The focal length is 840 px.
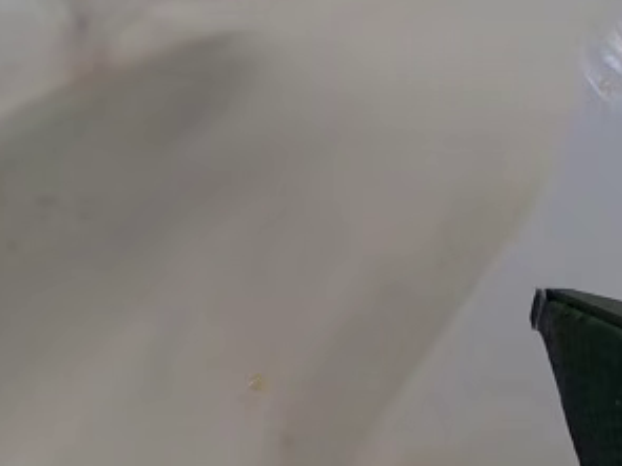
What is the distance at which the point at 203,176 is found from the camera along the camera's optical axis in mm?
319

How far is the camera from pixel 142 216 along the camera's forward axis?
297 millimetres

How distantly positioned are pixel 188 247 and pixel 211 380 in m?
0.062

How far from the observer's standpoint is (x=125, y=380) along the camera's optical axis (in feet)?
0.773

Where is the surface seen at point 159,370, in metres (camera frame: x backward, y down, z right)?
(-0.240, 0.040, -0.045)

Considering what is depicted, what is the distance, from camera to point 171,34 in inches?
16.12

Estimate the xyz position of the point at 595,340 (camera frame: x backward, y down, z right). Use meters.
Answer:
(-0.094, 0.012, 0.031)

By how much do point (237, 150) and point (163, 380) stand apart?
12.4 centimetres

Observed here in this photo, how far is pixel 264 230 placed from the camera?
0.295 m

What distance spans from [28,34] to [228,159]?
14.5 cm

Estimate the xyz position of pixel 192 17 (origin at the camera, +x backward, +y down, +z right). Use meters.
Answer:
(-0.425, -0.109, -0.061)

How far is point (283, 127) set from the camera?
1.152 ft

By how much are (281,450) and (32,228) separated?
12.7 centimetres

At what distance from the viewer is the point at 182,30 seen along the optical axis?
16.31 inches

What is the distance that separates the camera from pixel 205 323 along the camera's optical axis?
256 mm

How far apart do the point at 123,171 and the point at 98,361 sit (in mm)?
100

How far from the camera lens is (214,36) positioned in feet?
1.346
